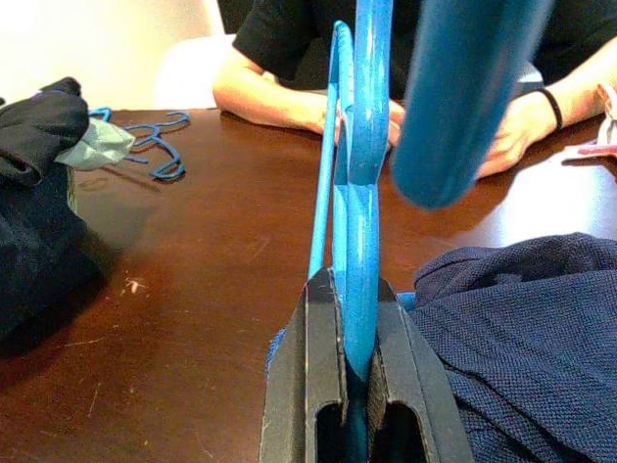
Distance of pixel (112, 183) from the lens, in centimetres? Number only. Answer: 52.8
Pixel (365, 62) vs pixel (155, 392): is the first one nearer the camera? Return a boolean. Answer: True
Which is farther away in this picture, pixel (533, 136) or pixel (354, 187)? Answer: pixel (533, 136)
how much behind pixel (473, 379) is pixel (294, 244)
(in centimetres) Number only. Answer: 26.6
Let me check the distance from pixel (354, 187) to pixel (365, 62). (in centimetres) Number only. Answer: 2.4
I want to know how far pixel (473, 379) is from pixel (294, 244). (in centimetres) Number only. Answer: 27.3
